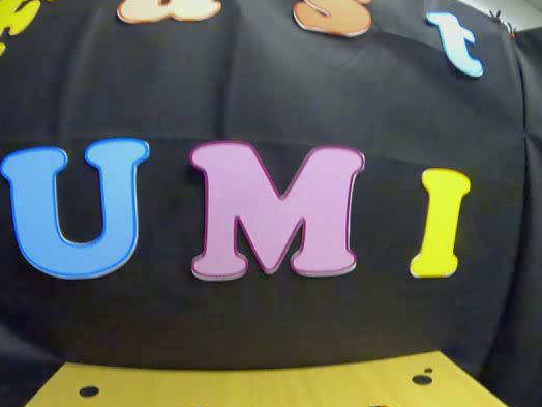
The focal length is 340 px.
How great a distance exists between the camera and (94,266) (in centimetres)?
62.4

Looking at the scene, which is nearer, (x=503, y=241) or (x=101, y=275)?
(x=101, y=275)

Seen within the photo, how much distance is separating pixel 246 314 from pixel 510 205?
0.811 metres

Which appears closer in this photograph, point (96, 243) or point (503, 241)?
point (96, 243)

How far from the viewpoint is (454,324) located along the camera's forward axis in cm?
78.2

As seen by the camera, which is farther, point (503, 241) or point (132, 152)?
point (503, 241)

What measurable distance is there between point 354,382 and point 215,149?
2.212 feet

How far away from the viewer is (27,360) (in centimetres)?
62.3

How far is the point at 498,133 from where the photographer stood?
0.782m

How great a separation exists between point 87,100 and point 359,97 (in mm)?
582

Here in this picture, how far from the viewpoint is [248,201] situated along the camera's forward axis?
65.7 centimetres

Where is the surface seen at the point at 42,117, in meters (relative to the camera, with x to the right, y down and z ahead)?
(-0.496, -0.241, 0.585)

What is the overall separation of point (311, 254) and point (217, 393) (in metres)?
0.417

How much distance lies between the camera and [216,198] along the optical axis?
64.9 cm

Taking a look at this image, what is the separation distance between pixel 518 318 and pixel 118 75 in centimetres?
128.5

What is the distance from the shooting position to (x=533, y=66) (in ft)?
2.550

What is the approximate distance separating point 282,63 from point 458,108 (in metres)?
0.465

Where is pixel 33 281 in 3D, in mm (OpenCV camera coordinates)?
(-554, 167, 612)

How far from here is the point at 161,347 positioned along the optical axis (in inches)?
26.57

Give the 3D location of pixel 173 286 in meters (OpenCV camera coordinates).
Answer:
(-0.207, 0.189, 0.661)

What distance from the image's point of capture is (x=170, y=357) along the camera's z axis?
682 millimetres
